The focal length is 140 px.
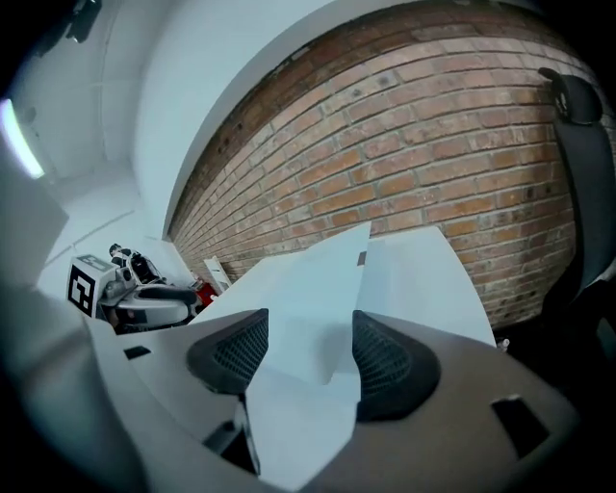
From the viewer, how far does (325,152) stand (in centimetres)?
41.5

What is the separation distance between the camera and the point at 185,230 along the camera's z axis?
1310 millimetres

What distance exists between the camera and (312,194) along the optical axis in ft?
1.66

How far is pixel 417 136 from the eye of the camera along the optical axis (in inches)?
11.05

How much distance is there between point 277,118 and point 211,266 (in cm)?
123.3

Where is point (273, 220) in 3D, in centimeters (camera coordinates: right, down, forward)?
(-15.8, -10.2, 64.9)

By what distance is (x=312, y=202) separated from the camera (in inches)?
20.48

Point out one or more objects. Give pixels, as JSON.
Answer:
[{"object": "folder", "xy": [322, 280]}]

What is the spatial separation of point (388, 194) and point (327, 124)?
28.0cm

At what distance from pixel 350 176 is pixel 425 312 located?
0.40m

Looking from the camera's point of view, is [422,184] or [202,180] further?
[202,180]

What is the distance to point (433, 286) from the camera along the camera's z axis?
199 millimetres

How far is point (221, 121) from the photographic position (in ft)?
1.50

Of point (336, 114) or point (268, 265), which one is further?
point (268, 265)

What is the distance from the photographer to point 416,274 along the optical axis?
24.6 cm

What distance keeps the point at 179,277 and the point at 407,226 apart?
298.1 cm

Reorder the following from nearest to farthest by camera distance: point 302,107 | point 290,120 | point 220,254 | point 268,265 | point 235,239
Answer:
point 302,107, point 290,120, point 268,265, point 235,239, point 220,254

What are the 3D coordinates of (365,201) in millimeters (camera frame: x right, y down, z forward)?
(180, -132, 435)
